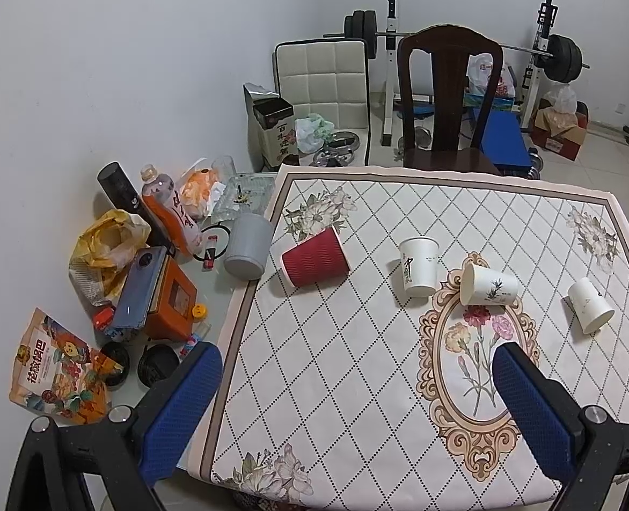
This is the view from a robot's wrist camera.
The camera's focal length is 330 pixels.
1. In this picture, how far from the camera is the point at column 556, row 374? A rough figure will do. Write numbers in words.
Forty-three centimetres.
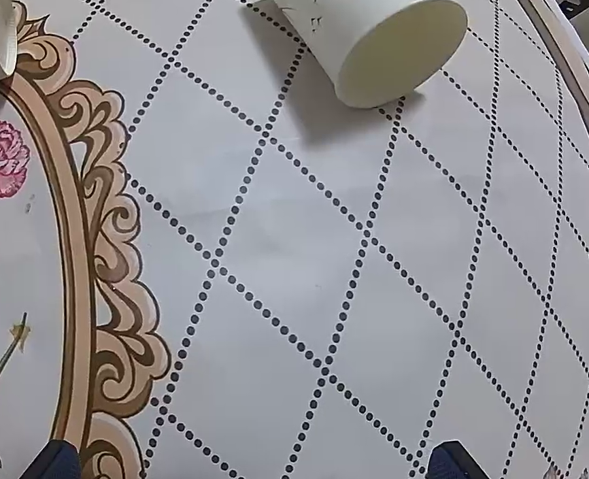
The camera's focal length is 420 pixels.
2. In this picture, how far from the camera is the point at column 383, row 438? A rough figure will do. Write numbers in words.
Seventeen centimetres.
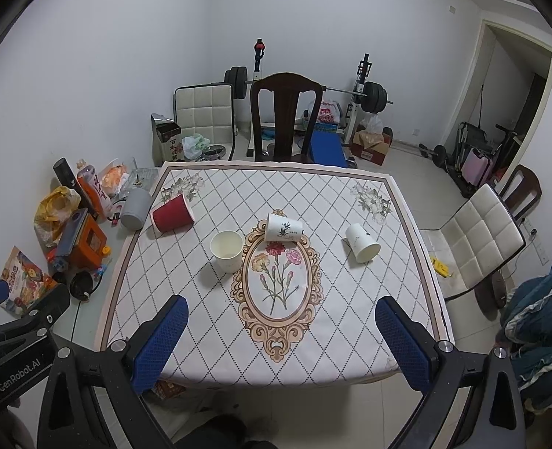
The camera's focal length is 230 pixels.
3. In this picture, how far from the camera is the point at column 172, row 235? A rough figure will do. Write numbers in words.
Sixty centimetres.
